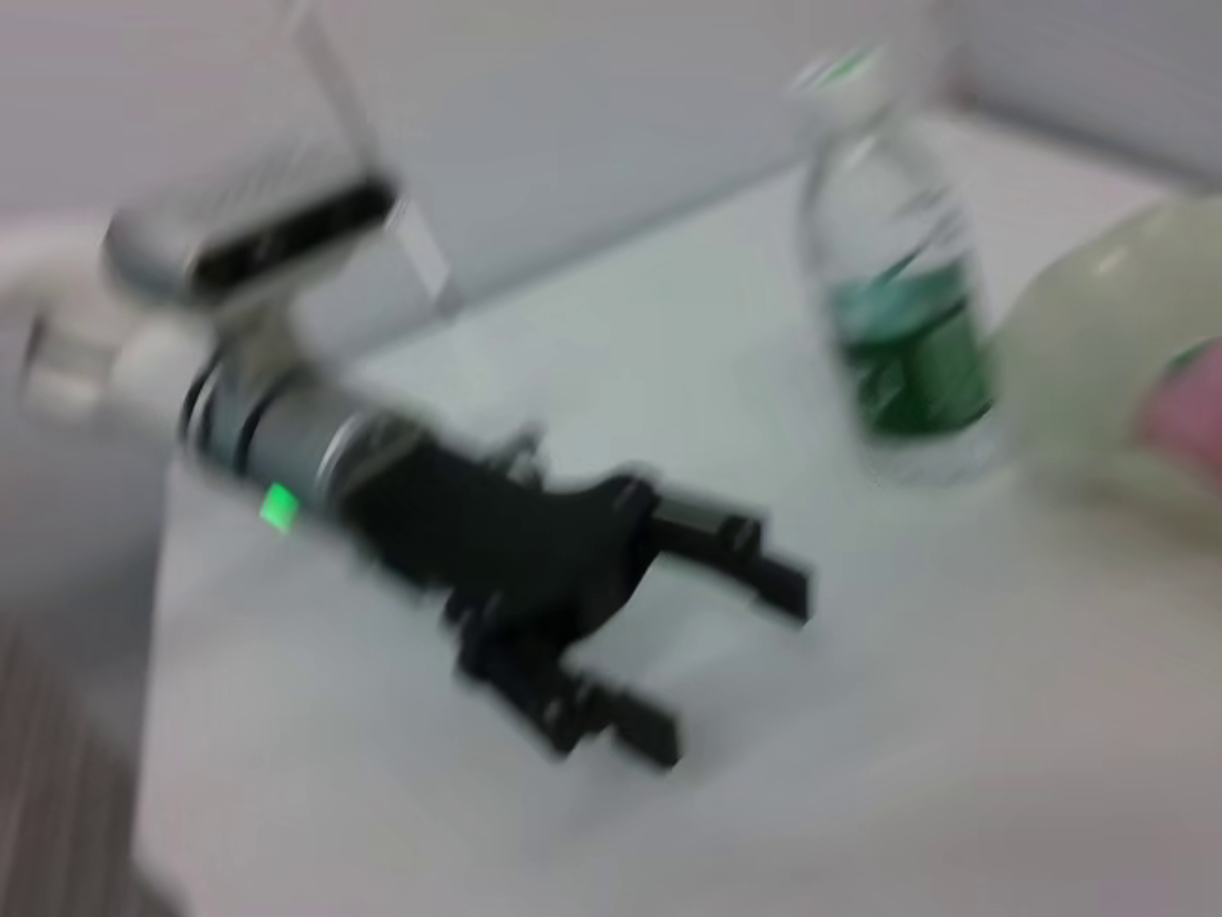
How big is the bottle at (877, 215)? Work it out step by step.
Real span ≈ 17.4 cm
Endpoints: (839, 60), (945, 483)
Span in the image = √((945 − 839)² + (483 − 60)²) = 436 px
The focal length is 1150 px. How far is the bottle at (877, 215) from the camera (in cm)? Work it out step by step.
Depth = focal length × real span ÷ span in the image = 1150 × 17.4 ÷ 436 = 45.9 cm
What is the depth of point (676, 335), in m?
0.681
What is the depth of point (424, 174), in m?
0.782
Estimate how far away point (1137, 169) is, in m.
0.673
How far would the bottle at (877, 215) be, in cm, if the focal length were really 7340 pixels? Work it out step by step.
Depth = focal length × real span ÷ span in the image = 7340 × 17.4 ÷ 436 = 292.9 cm
